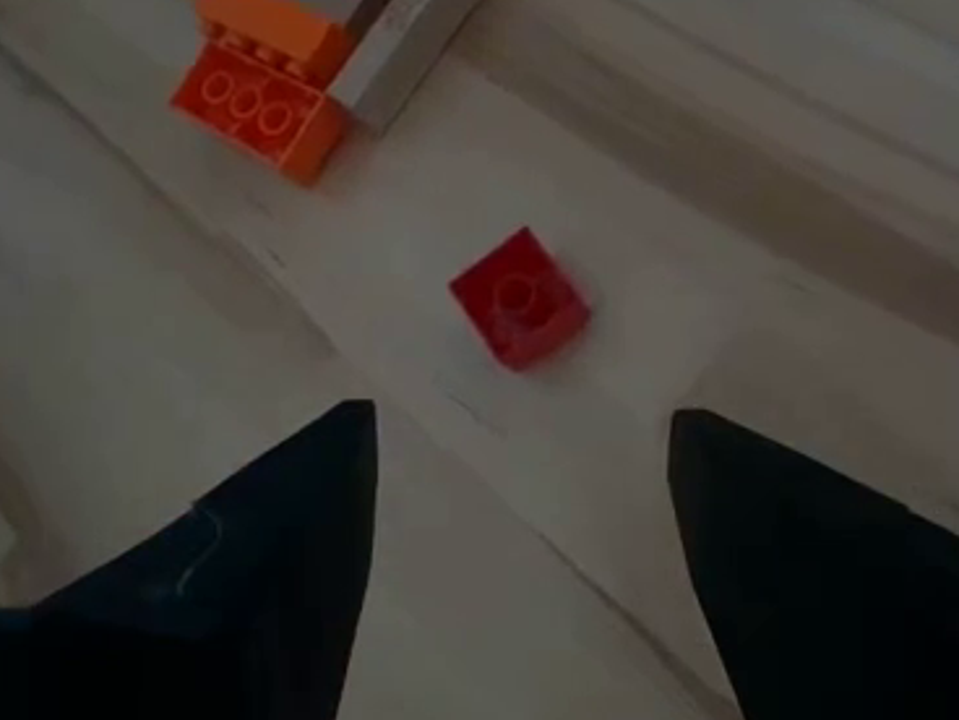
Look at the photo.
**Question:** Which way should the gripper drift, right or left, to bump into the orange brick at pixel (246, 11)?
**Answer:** left

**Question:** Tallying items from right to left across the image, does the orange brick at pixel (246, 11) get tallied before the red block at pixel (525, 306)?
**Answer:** no

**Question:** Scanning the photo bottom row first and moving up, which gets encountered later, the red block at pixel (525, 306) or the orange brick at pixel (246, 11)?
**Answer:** the orange brick

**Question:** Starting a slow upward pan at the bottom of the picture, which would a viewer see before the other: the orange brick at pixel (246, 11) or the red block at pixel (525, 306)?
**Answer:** the red block

